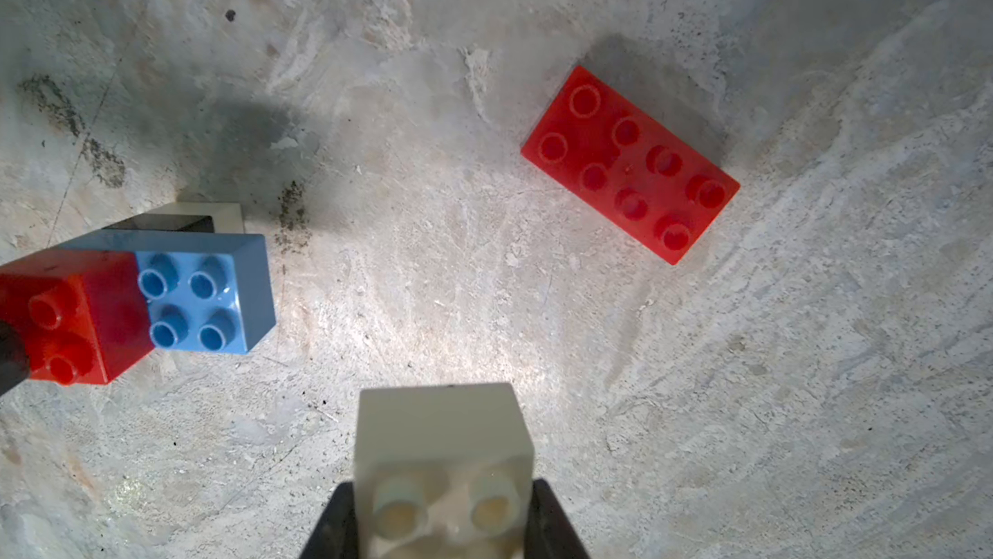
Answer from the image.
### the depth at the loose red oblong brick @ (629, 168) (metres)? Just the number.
0.149

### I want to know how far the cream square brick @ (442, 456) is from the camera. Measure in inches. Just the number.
3.3

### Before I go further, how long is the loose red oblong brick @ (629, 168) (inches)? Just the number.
2.5

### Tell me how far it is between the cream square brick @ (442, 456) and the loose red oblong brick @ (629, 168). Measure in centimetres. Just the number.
10.6

